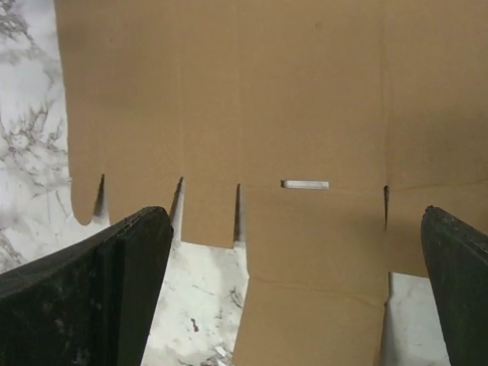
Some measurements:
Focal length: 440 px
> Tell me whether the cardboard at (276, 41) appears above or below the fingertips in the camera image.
above
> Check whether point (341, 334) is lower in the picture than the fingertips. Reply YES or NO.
YES
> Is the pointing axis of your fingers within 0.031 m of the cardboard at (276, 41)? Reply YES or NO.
YES
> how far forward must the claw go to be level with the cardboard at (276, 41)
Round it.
12 cm
